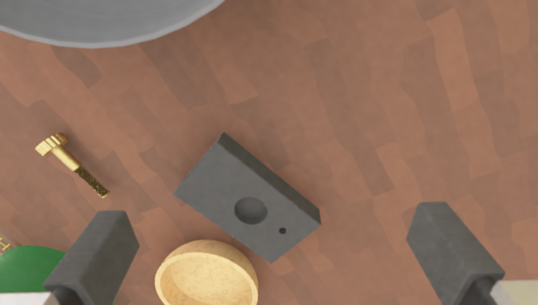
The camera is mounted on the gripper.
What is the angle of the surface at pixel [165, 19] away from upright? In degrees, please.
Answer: 28°.
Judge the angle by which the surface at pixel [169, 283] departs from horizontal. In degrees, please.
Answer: 75°.
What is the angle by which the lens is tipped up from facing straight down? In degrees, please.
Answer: 25°.
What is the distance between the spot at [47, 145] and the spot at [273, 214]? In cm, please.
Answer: 12.2 centimeters.
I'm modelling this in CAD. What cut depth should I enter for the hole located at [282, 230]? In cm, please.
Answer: 0.4 centimeters.
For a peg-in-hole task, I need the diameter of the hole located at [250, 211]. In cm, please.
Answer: 1.8 centimeters.
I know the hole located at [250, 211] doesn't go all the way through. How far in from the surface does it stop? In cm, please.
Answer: 0.5 centimeters.
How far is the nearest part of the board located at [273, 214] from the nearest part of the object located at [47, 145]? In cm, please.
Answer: 4.2 centimeters.
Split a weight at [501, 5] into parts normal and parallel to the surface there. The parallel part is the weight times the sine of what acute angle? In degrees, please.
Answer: 0°.
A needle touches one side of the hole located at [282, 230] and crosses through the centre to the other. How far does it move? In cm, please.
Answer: 0.4 centimeters.
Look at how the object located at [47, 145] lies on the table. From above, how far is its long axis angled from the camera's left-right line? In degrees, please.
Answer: 55°.
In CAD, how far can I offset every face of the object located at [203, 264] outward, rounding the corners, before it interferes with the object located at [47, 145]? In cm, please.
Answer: 5.2 centimeters.
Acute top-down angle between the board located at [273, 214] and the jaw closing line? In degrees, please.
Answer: 42°.
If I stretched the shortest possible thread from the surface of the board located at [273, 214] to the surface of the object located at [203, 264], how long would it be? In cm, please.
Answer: 1.4 centimeters.
